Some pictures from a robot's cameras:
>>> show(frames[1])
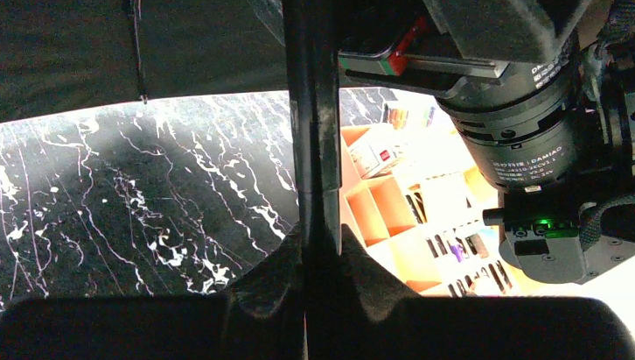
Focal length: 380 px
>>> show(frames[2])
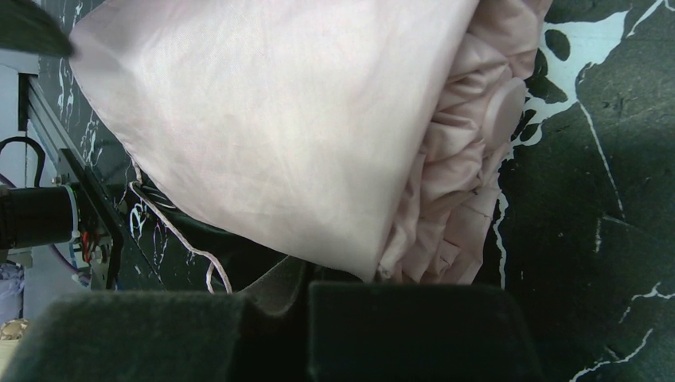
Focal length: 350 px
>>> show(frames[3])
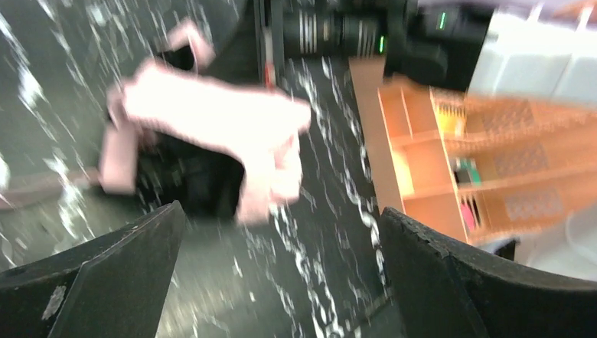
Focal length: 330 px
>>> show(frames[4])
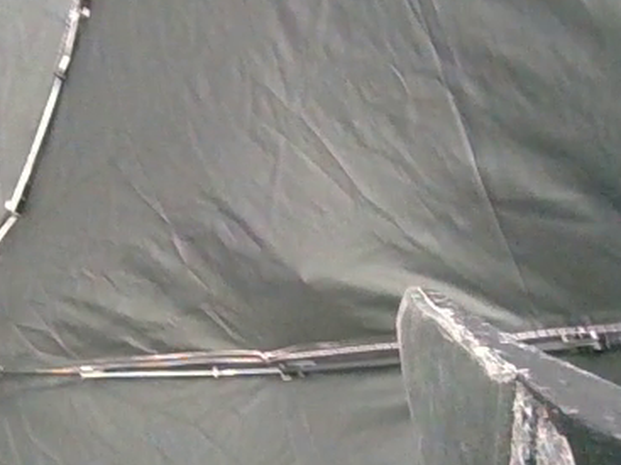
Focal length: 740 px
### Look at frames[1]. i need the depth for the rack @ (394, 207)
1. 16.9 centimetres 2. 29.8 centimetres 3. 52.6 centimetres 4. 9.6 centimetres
3.

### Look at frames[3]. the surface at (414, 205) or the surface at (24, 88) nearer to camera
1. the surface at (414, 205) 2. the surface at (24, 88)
2.

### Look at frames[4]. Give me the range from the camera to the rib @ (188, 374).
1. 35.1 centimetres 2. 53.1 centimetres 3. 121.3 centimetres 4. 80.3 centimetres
1.

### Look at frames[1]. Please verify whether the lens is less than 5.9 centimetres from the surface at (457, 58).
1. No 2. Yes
1.

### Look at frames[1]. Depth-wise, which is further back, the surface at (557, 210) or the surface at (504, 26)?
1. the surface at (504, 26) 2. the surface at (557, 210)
2.

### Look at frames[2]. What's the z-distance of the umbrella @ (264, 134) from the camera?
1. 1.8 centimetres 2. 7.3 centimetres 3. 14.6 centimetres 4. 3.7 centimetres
2.

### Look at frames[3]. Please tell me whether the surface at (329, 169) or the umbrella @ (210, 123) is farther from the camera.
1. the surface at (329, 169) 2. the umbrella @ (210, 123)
1.

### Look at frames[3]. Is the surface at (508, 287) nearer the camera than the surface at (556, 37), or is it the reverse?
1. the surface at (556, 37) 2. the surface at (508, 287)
2.

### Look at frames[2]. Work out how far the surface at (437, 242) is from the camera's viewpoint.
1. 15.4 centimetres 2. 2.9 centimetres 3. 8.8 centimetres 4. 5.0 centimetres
3.

